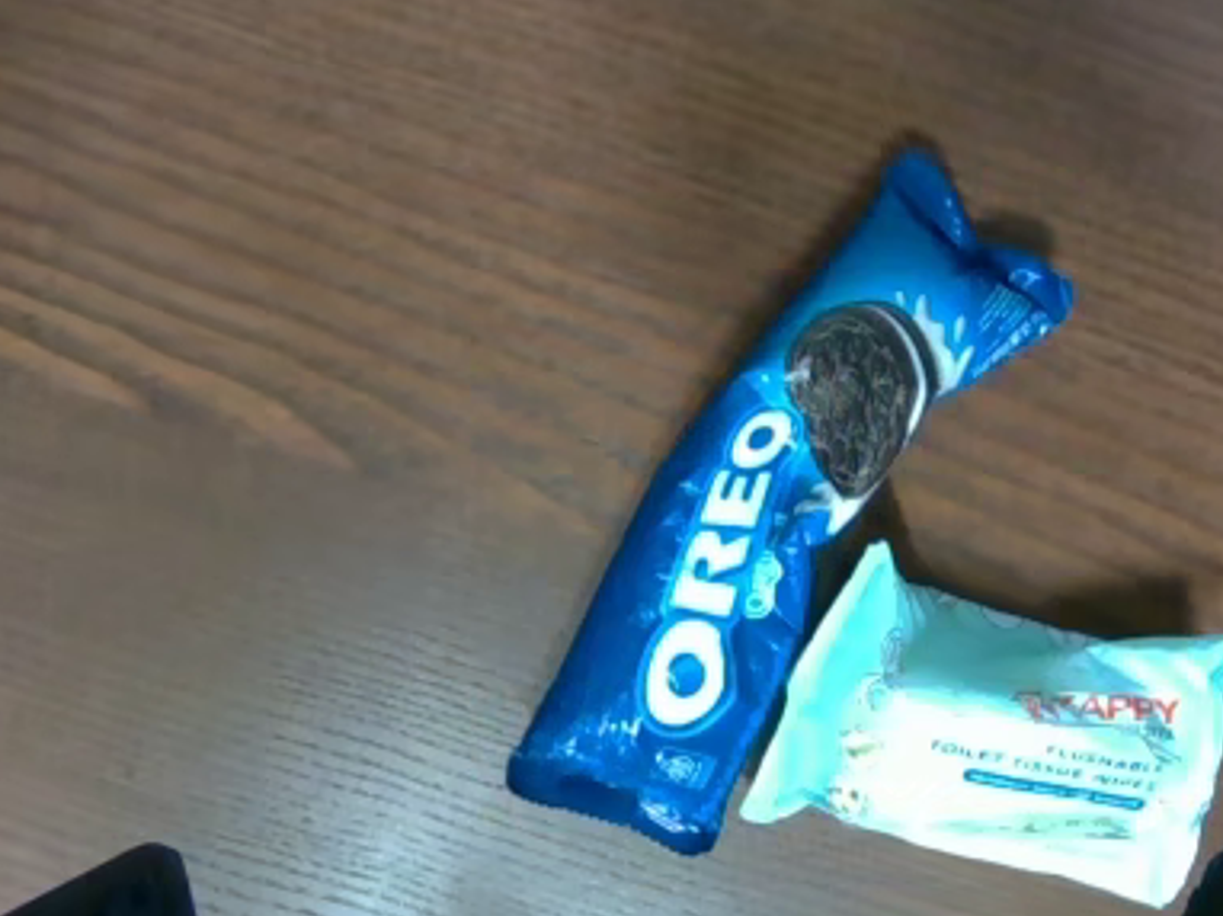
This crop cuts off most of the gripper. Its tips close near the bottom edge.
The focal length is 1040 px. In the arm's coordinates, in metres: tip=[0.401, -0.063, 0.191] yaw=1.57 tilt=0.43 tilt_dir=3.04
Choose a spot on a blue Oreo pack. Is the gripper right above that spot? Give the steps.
Blue Oreo pack: at (926, 302)
Spot straight below the gripper: (650, 650)
Offset right in the image ≈ 0.069 m
Offset up in the image ≈ 0.089 m
Image right, in the arm's axes = (cos(yaw), sin(yaw)) = (cos(1.57), sin(1.57)) = (0.001, 1.000)
Image up, in the arm's axes = (-sin(yaw), cos(yaw)) = (-1.000, 0.001)
Move = offset right * image right + offset up * image up = 0.069 * (0.001, 1.000) + 0.089 * (-1.000, 0.001) = (-0.089, 0.069) m
New position = tip + move = (0.401, -0.063) + (-0.089, 0.069) = (0.312, 0.006) m
Distance to move = sqrt((-0.089)^2 + 0.069^2) = 0.113 m
Lined up (within 0.02 m)? 0.113 >= 0.02, so no
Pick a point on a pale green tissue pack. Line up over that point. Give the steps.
Pale green tissue pack: at (1006, 741)
Spot straight below the gripper: (650, 650)
Offset right in the image ≈ 0.090 m
Offset up in the image ≈ -0.021 m
Image right, in the arm's axes = (cos(yaw), sin(yaw)) = (cos(1.57), sin(1.57)) = (0.001, 1.000)
Image up, in the arm's axes = (-sin(yaw), cos(yaw)) = (-1.000, 0.001)
Move = offset right * image right + offset up * image up = 0.090 * (0.001, 1.000) + (-0.021) * (-1.000, 0.001) = (0.021, 0.090) m
New position = tip + move = (0.401, -0.063) + (0.021, 0.090) = (0.422, 0.027) m
Distance to move = sqrt(0.021^2 + 0.090^2) = 0.092 m
Lined up before the move (within 0.02 m)? 0.092 >= 0.02, so no
